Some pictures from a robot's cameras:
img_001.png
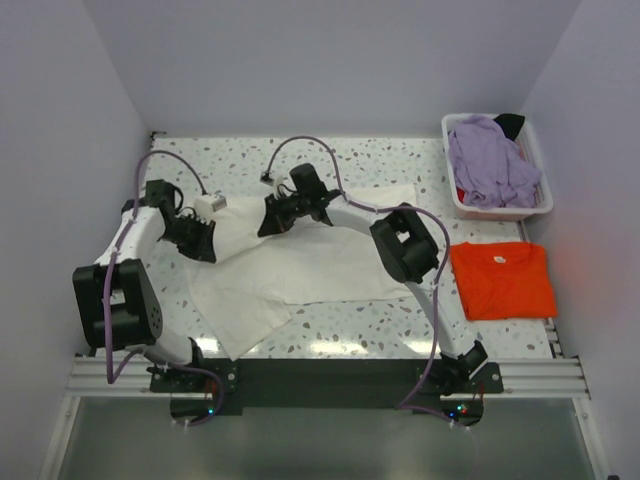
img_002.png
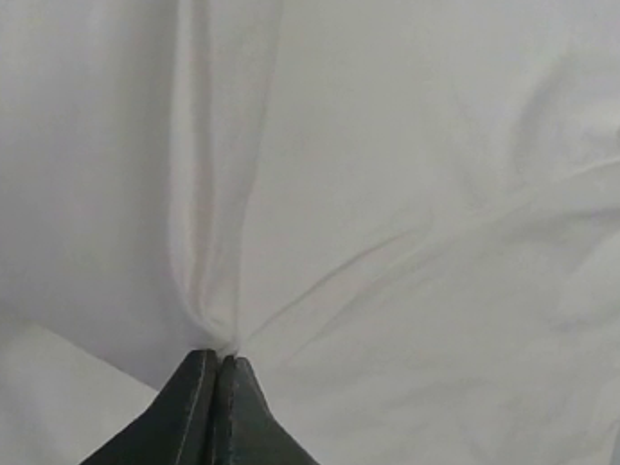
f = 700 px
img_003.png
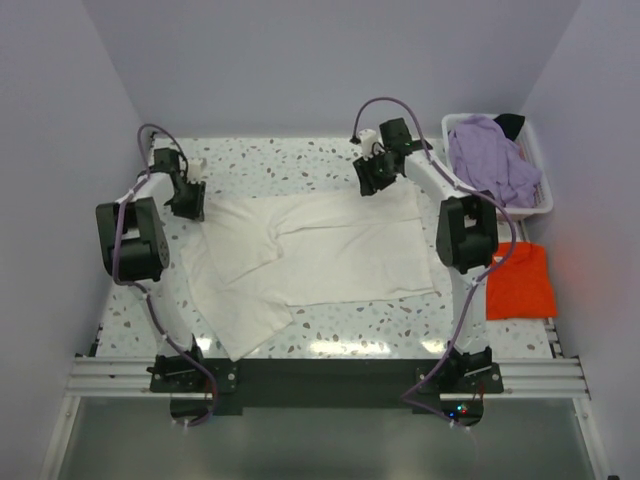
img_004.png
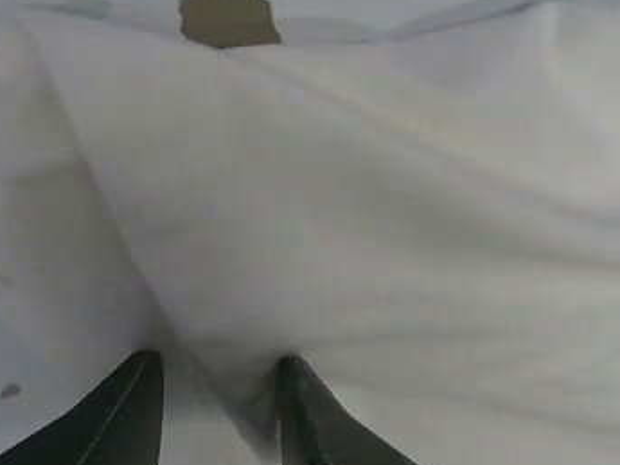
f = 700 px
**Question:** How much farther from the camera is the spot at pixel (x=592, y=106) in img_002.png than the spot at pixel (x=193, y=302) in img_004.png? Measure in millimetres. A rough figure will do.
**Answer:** 102mm

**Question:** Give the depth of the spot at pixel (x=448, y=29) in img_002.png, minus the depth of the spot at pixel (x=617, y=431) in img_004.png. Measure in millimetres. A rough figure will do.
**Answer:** 42mm

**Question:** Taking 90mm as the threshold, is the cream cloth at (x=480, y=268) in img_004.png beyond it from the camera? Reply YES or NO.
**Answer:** YES

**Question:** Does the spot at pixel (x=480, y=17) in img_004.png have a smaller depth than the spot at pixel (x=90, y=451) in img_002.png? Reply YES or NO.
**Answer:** YES

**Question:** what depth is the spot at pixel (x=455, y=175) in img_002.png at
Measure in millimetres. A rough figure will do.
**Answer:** 239mm

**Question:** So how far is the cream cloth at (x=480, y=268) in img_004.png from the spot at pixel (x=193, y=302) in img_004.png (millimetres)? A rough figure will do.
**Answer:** 62mm

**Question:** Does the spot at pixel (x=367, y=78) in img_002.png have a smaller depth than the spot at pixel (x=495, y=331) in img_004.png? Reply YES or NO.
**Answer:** NO

